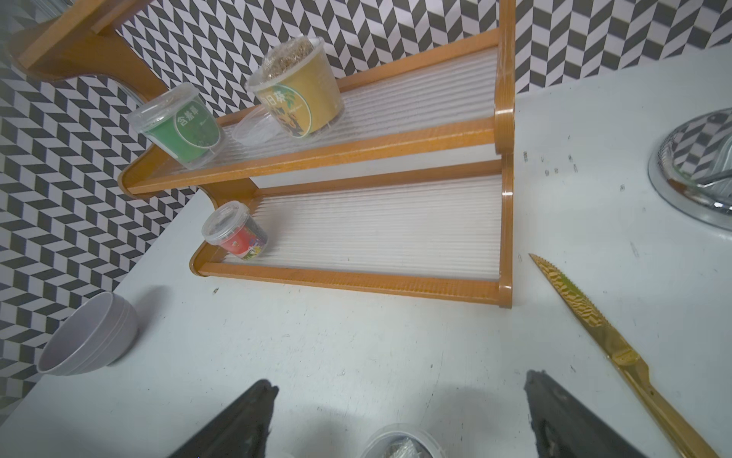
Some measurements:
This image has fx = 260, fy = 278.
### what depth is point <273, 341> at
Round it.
31 centimetres from the camera.

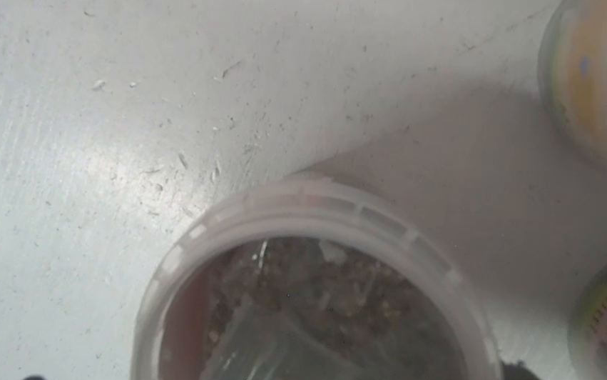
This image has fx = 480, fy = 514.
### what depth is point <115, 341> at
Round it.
17 centimetres from the camera.

